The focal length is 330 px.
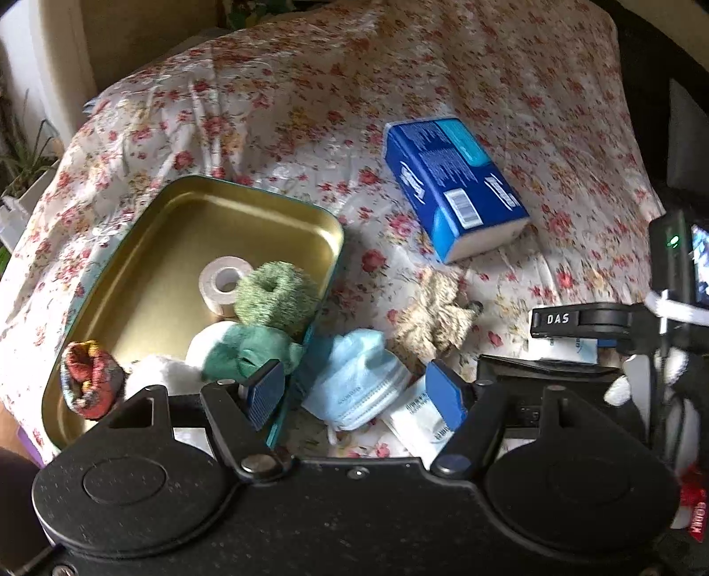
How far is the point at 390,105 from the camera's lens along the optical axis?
436 millimetres

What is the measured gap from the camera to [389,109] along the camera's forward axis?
0.431 metres

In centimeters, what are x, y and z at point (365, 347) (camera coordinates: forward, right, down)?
(23.7, 0.5, 4.2)

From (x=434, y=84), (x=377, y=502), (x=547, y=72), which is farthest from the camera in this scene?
(x=547, y=72)

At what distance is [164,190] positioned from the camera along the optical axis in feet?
0.934

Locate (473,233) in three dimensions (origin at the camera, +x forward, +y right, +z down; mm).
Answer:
(277, 100, -49)

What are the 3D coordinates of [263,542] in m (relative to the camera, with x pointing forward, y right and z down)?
(0.040, -0.015, 0.041)

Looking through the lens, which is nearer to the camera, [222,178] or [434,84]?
[222,178]

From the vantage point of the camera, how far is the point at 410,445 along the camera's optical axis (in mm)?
224

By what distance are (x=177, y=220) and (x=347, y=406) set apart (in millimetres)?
248

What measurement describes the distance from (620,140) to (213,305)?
813mm

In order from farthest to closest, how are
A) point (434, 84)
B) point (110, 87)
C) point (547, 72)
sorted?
1. point (547, 72)
2. point (434, 84)
3. point (110, 87)

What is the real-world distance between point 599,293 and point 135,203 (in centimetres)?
54.7

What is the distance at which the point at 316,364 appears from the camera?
23.8cm

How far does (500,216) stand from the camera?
280mm

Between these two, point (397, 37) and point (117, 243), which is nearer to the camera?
point (117, 243)

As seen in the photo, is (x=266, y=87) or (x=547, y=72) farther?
(x=547, y=72)

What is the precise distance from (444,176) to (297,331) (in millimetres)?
193

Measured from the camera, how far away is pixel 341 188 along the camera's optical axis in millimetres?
346

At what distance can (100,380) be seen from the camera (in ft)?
0.543

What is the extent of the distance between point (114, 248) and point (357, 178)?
10.98 inches

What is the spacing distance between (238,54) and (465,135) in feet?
1.095

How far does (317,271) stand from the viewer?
0.979 feet
